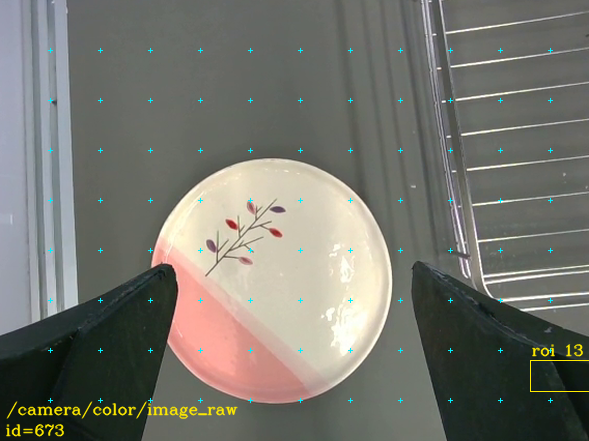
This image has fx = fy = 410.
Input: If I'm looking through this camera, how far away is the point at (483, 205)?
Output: approx. 35.4cm
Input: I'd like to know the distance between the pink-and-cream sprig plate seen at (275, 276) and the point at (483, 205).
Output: approx. 19.3cm
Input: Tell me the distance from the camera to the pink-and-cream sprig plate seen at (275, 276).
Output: approx. 35.6cm
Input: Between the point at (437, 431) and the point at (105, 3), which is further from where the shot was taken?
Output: the point at (105, 3)
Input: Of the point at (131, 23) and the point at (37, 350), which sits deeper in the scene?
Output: the point at (131, 23)
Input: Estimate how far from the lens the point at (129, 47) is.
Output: approx. 38.9cm
